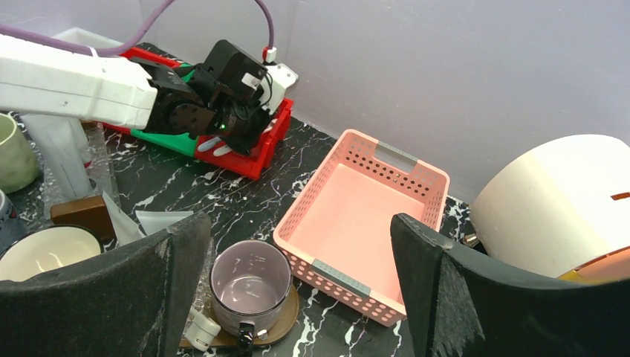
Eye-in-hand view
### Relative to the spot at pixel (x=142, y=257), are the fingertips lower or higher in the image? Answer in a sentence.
In the image, the fingertips appear higher than the spot at pixel (x=142, y=257).

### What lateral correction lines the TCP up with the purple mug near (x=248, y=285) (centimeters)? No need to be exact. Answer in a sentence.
Seen from the wrist camera, the purple mug near (x=248, y=285) is offset from the fingertips by 8cm to the left.

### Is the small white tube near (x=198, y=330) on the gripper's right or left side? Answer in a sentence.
With respect to the fingers, the small white tube near (x=198, y=330) is located on the left.

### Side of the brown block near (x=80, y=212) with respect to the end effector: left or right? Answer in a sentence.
Relative to the gripper, the brown block near (x=80, y=212) is on the left.

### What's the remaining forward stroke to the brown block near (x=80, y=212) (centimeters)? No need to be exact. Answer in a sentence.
The fingertips would draw even with the brown block near (x=80, y=212) after a forward move of 15cm.

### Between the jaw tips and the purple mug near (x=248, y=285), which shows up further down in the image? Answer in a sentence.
In the image, the purple mug near (x=248, y=285) appears further down.

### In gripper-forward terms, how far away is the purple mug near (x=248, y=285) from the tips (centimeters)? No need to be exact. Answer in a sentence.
Looking down the gripper's axis, the fingertips are behind the purple mug near (x=248, y=285) by 8cm.

